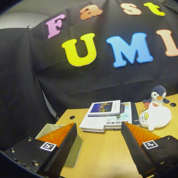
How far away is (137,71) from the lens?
671mm

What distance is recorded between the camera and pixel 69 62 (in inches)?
32.81

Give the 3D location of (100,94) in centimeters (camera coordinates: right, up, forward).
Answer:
(10.8, -6.1, 86.8)

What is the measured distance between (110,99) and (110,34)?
2.260ft

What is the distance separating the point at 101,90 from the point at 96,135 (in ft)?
1.583

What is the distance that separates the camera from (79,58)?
78.4 cm

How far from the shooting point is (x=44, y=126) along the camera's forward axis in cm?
97.3

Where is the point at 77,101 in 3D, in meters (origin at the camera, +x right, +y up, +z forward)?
(-0.134, -0.161, 0.992)

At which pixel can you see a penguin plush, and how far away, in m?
[157,96], 0.419 m

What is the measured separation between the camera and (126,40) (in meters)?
0.591

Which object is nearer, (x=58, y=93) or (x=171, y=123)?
(x=171, y=123)

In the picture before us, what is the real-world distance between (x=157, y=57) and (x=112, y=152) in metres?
0.841

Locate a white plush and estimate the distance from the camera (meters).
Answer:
[155, 117], 0.358 meters

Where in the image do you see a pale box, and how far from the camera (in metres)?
(74, 151), 0.361 metres

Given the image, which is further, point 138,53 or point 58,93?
point 58,93

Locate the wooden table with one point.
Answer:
(107, 157)

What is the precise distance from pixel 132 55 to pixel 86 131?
0.754 m

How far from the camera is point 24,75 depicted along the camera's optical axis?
832 mm

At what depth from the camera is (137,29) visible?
0.511m

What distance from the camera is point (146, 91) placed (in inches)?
27.72

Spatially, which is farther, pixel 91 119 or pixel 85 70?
pixel 85 70
